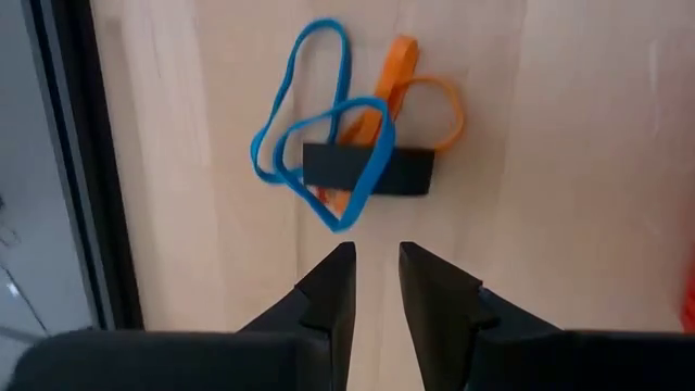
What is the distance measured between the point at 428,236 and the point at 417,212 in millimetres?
12

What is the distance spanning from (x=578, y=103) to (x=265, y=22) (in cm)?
13.2

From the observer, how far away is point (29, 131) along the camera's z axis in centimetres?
21.3

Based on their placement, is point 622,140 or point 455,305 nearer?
point 455,305

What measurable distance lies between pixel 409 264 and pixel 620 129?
99 mm

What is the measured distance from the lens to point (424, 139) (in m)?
0.15

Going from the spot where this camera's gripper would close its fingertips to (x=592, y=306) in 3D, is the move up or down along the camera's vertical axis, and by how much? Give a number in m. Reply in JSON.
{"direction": "down", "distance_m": 0.027}

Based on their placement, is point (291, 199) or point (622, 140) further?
point (291, 199)

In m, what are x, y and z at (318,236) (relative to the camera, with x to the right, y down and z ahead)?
(-0.016, 0.019, 0.178)

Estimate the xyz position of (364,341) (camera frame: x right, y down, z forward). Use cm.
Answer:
(0.7, 7.7, 18.9)

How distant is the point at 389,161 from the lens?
0.13 metres

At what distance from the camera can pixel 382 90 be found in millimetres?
141

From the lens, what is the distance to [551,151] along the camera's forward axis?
0.452ft

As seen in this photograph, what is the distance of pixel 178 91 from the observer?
17.7 centimetres

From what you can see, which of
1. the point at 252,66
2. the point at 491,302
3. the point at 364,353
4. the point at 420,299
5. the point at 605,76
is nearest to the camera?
the point at 491,302

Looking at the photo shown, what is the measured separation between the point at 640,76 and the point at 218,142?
17.9cm

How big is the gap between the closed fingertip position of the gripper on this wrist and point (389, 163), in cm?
3.9

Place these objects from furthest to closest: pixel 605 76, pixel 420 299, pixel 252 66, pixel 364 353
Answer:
pixel 364 353 > pixel 252 66 > pixel 605 76 > pixel 420 299

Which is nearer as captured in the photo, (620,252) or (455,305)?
(455,305)

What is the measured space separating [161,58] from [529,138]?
6.93 inches

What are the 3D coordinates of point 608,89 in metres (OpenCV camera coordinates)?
(0.094, -0.040, 0.127)

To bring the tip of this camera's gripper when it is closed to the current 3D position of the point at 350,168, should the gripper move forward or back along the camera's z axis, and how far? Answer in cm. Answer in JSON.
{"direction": "forward", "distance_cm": 2.6}

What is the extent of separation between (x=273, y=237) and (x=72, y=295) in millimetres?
177

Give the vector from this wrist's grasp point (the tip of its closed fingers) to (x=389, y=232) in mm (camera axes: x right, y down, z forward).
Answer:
(8, -3, 57)

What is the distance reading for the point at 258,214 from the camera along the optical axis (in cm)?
18.5

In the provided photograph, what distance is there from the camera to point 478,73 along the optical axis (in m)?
0.14

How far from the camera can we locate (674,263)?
137mm
